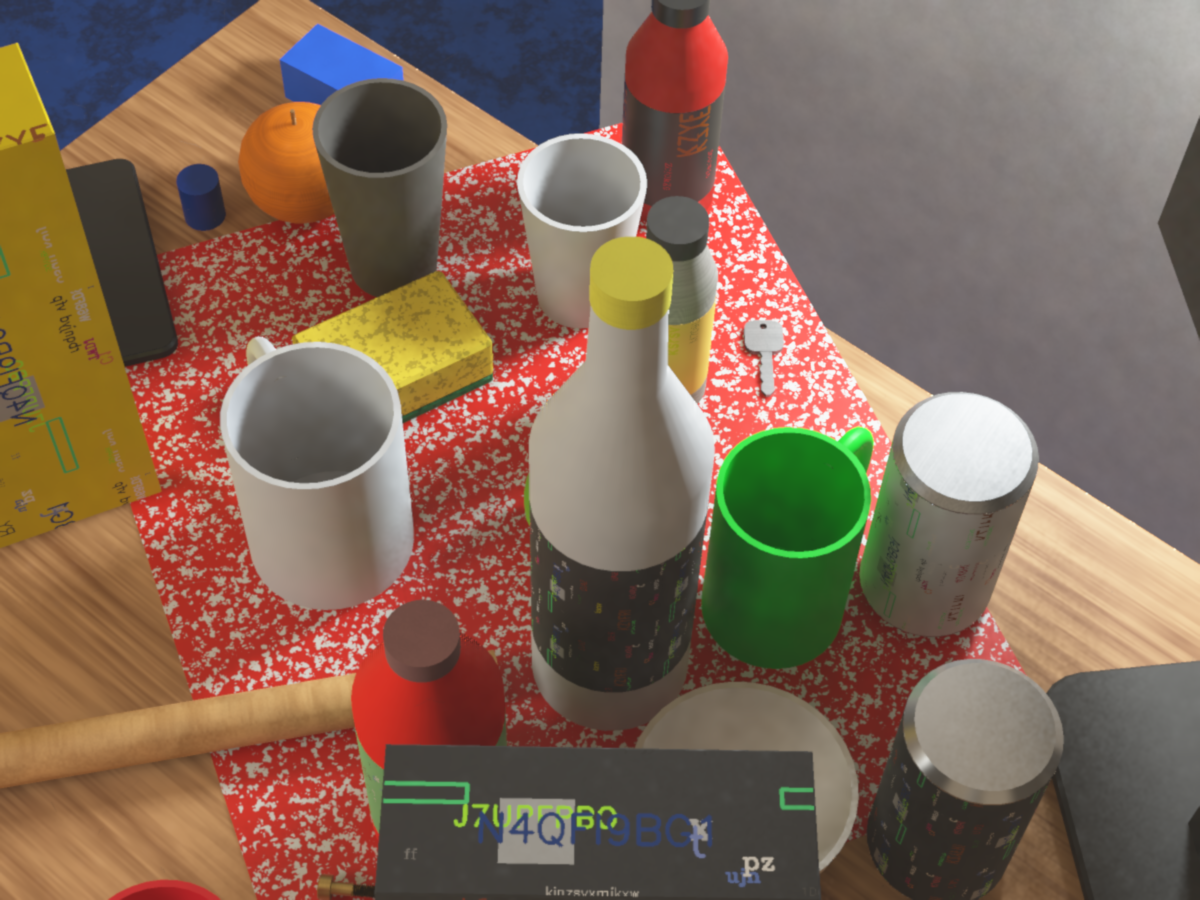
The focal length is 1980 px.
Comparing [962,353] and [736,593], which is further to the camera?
[962,353]

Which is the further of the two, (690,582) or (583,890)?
(690,582)

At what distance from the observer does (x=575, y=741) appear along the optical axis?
0.941 meters

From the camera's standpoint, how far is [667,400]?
76.9 cm

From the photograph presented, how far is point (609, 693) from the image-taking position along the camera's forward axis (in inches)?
35.91

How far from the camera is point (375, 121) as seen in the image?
104.5 cm

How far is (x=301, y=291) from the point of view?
1088 millimetres

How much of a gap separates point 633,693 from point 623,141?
0.333 meters

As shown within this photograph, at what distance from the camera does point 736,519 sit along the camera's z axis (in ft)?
3.165

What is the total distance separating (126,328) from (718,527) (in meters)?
0.360

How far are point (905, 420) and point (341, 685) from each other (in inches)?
11.35

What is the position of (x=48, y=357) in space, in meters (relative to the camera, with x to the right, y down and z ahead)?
(-0.249, -0.042, 0.896)

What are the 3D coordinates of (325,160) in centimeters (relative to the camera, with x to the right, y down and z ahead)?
(-13.8, -14.5, 99.6)

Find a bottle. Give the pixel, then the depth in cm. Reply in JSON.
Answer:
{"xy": [618, 506], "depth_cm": 78.5}

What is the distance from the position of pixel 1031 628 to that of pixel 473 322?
324 mm

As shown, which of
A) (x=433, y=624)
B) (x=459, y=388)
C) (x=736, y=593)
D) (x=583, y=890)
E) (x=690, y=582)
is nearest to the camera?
(x=583, y=890)

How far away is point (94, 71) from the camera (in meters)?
2.073

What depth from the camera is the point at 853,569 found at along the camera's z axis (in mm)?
924
